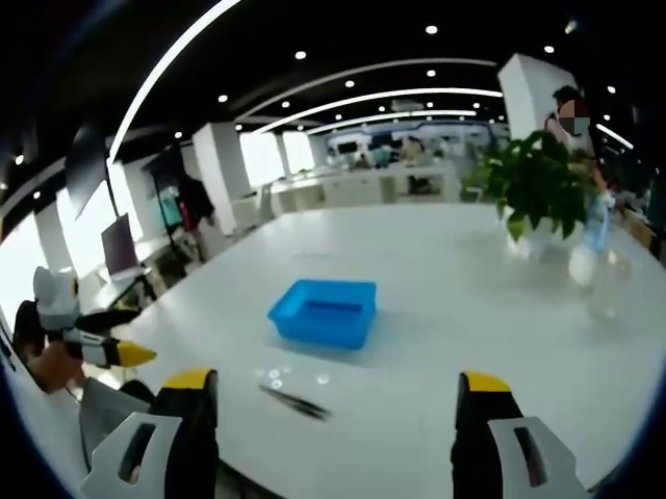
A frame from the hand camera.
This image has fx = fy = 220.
Looking at this photo, what's the depth of the container at (324, 310)?
1.4 feet
Relative to the camera, is the point at (396, 135) nearer than the point at (235, 371)?
no
How far away does the point at (162, 288) sit from the point where this was shot?
6.7 feet
How far is the point at (235, 371) to the container at (324, 310)?
0.7 feet
depth of the point at (431, 116)
13.8 feet
The point at (431, 116) from the point at (221, 210), distance?
17.4 feet
Quick check: how far is the point at (162, 288) from the point at (435, 227)?
9.3 feet
How far into the scene is the point at (435, 227), counting from the camera?
2.4 feet
